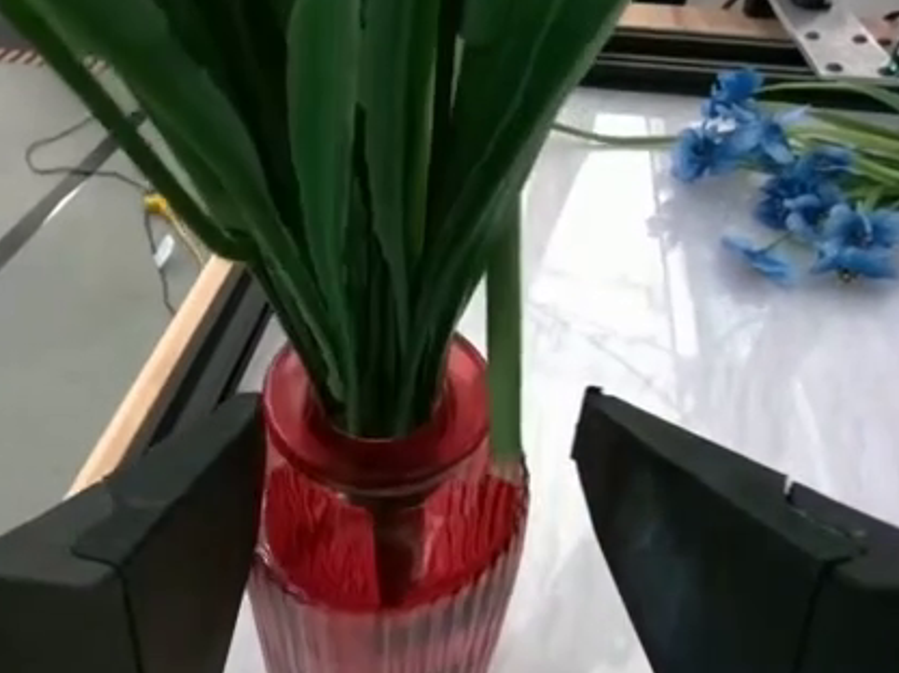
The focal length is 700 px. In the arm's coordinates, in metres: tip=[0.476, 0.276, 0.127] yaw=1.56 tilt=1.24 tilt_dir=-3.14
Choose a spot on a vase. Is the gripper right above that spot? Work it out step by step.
Vase: at (384, 510)
Where the gripper would land: below the picture
Error right in the picture: about -0.008 m
Error up in the picture: about -0.016 m (measured in the arm's xy plane; from this camera angle, the point appears above the landing spot)
Picture right, in the arm's axes = (cos(yaw), sin(yaw)) = (cos(1.56), sin(1.56)) = (0.011, 1.000)
Picture up, in the arm's axes = (-sin(yaw), cos(yaw)) = (-1.000, 0.011)
Move = error right * picture right + error up * picture up = -0.008 * (0.011, 1.000) + (-0.016) * (-1.000, 0.011) = (0.016, -0.008) m
New position = tip + move = (0.476, 0.276) + (0.016, -0.008) = (0.492, 0.268) m
Distance to move = sqrt(0.016^2 + (-0.008)^2) = 0.018 m
Lined up (within 0.02 m)? 0.018 < 0.02, so yes
